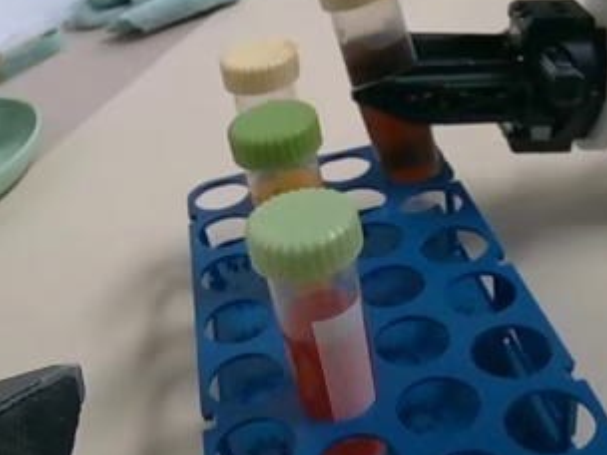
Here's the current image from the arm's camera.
[request] will need to grip the green cap at (308, 232), how wide is it
A: 1.8 centimetres
B: 1.0 centimetres
C: 3.2 centimetres
D: 0.5 centimetres
[reply] C
[request] what is distance of the green cap at (308, 232) to the camera
A: 12.4 centimetres
B: 7.0 centimetres
C: 22.0 centimetres
D: 4.0 centimetres
[reply] C
